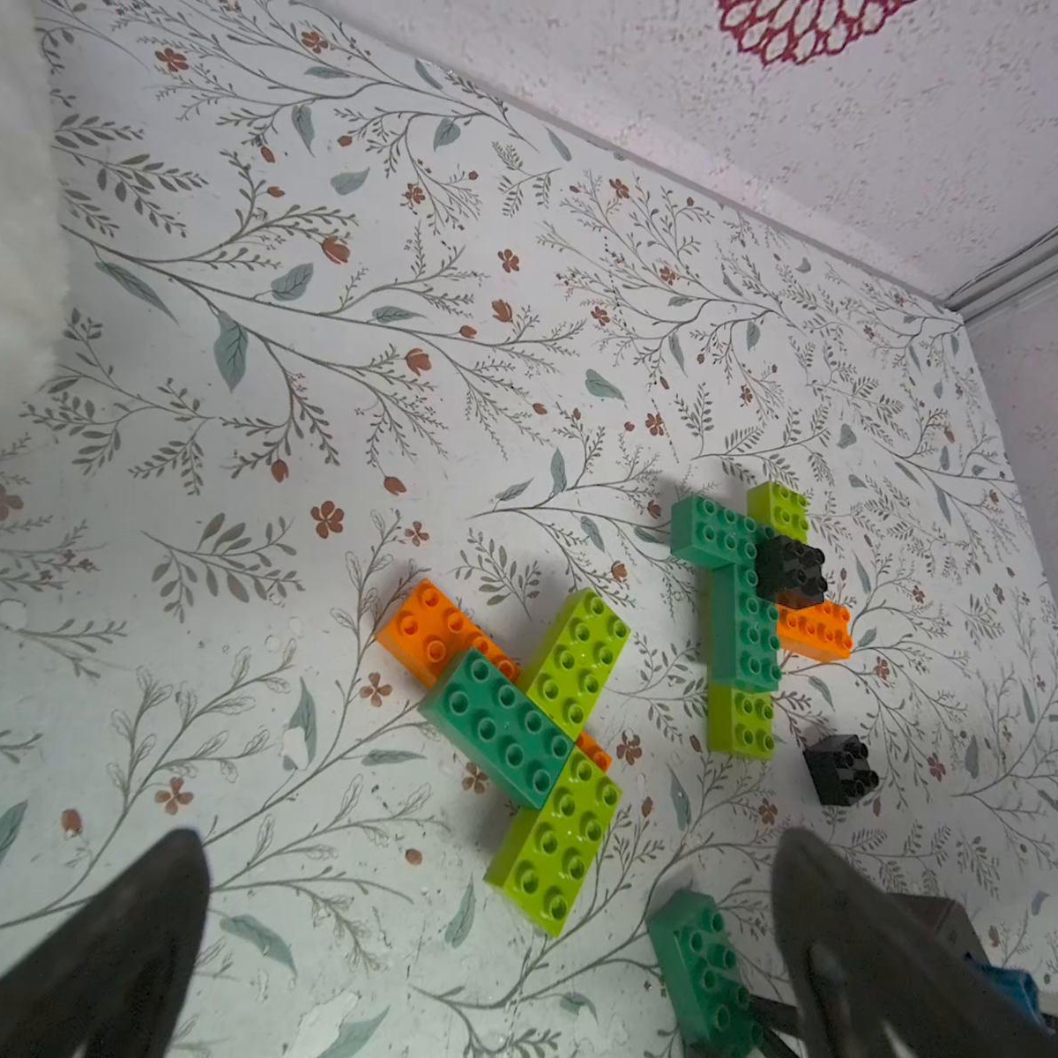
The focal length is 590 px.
For the orange brick at <429, 633> to reach the location of the lime green brick at <553, 843>, what distances along the camera's left/right, up/down and forward/back are needed? Right 2.2 in, down 3.2 in and back 0.9 in
Is the width of the lime green brick at <553, 843> greater than 0.79 in? Yes
